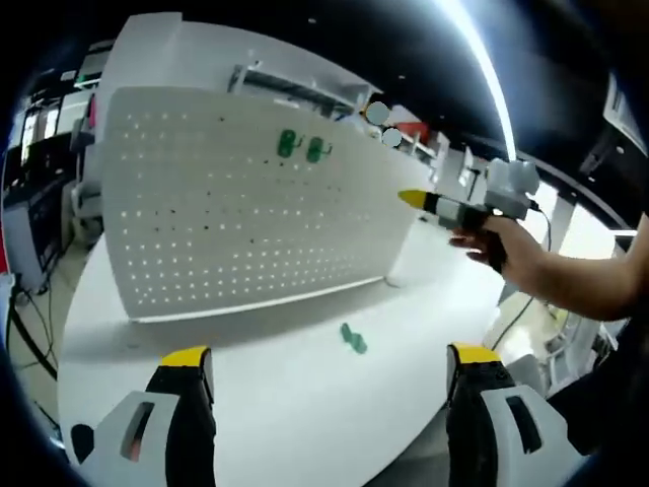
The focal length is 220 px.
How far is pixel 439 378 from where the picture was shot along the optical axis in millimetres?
344

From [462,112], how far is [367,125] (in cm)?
281.4

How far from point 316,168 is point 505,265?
0.32 meters

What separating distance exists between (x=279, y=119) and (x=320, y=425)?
1.440 feet

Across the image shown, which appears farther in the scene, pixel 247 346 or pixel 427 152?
pixel 427 152

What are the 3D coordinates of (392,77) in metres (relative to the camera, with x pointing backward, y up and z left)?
(-2.507, 2.694, -1.034)

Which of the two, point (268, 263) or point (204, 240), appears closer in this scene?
point (204, 240)

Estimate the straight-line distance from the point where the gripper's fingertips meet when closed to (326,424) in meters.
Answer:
0.23

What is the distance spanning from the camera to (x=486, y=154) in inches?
156.54

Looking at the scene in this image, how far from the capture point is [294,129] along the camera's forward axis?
284mm

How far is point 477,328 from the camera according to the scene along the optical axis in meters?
0.53

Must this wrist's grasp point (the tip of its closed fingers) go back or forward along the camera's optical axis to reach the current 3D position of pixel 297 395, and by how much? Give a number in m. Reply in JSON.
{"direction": "forward", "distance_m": 0.146}

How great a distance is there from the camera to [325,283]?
1.682ft

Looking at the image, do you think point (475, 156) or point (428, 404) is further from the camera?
point (475, 156)

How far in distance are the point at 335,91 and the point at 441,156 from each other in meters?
2.93

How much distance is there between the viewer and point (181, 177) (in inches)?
8.81

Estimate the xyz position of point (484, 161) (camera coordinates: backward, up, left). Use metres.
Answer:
(-4.074, 2.184, -3.960)

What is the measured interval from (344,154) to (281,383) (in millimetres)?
396

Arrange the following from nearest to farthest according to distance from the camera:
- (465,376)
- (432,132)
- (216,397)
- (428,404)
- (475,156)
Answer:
(465,376), (216,397), (428,404), (432,132), (475,156)

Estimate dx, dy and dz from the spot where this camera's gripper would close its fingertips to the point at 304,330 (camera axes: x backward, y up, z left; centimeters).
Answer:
(-27.7, -11.0, 4.2)

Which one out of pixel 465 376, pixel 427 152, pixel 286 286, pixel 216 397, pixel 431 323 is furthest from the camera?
pixel 427 152

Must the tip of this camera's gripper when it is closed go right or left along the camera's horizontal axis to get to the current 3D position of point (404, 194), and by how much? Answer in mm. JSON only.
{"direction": "right", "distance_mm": 112}

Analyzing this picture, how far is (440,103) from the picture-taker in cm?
282.1

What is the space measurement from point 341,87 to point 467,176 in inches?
89.34

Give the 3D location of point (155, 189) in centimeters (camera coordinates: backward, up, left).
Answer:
(-20.7, 7.7, 22.3)

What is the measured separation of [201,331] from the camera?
1.033 ft

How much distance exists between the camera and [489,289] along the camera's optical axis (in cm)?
85.1
